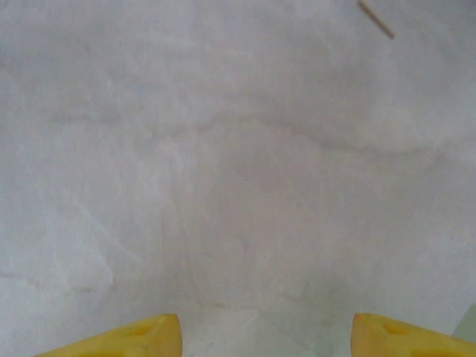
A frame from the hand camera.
Prompt: From the camera's view, which side of the thin short stick at pixel (375,19), left or right, is farther from the gripper?
Response: right

Prompt: In a left-to-right mirrored copy of this picture, which half holds the thin short stick at pixel (375,19): left or right?
Response: left

